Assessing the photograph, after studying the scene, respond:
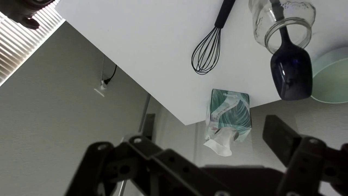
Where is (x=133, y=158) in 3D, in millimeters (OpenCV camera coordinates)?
(-22, 33, 110)

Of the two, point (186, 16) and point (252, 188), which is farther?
point (186, 16)

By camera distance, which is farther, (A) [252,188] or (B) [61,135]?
(B) [61,135]

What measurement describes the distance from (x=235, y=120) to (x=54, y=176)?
0.764 metres

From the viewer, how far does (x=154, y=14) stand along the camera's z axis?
19.33 inches

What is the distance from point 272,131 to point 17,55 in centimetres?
98.1

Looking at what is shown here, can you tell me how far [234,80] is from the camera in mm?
613

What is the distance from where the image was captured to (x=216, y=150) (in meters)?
0.554

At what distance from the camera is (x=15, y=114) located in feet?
2.535

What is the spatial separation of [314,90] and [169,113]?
0.870 m

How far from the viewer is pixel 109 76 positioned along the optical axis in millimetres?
1110

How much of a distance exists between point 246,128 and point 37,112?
32.06 inches

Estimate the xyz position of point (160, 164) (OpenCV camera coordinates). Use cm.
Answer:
(-0.6, 2.9, 8.8)

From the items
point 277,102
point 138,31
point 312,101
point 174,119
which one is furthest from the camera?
point 174,119

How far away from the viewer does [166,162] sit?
0.293 feet

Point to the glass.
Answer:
(307, 29)

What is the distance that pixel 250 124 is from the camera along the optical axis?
1.851ft

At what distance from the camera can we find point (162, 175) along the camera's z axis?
3.51 inches
